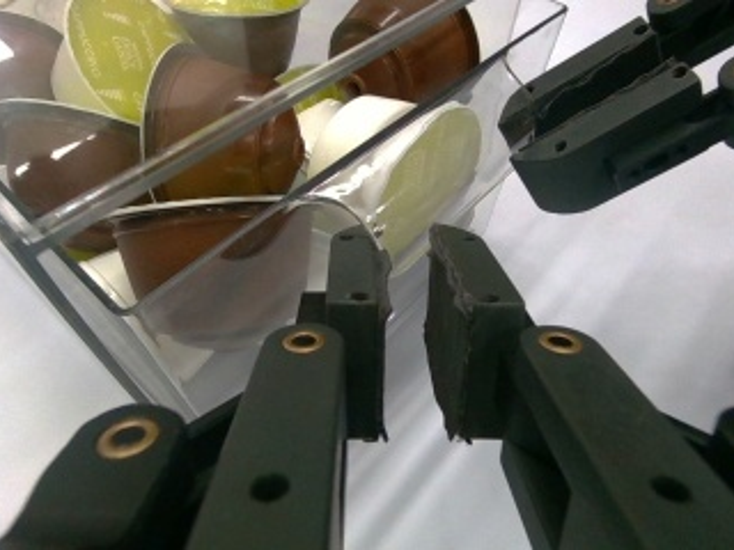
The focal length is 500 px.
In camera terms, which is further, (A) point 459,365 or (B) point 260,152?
(B) point 260,152

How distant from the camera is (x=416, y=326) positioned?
0.196 m

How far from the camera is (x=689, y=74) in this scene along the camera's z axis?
0.100m

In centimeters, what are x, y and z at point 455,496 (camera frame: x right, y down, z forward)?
(2.8, 7.1, 15.8)

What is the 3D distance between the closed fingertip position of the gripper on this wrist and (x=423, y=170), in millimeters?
31

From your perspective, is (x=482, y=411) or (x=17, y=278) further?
(x=17, y=278)

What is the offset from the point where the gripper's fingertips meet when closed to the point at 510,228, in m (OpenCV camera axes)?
(0.055, -0.028, 0.118)

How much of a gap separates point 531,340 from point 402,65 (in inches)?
4.24

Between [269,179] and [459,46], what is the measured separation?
3.13 inches

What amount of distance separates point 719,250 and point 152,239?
0.241m

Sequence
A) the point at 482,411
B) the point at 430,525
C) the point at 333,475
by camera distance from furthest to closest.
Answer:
the point at 430,525, the point at 482,411, the point at 333,475

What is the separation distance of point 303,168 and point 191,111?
2.9 cm

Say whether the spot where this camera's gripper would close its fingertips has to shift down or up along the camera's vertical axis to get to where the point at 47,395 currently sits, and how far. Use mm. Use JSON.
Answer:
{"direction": "down", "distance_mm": 37}

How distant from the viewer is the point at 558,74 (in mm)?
126

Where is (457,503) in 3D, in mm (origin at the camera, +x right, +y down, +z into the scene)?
(29, 73, 157)

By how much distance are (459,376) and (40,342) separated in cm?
17.9

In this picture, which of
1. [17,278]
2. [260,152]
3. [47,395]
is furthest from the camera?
[17,278]

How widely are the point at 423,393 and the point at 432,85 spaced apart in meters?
0.105

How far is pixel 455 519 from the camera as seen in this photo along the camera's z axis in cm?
15.4

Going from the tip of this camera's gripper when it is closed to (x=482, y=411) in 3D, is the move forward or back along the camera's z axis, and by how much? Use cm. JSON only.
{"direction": "back", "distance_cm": 3.6}

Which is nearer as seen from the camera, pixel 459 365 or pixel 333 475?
pixel 333 475

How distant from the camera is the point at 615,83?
0.123 meters

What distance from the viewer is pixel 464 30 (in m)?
0.155

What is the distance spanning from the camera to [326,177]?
0.097 meters

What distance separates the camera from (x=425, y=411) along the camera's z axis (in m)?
0.175

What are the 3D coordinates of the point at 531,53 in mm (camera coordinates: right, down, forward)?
(47, -63, 141)

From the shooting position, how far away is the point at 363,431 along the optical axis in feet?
0.266
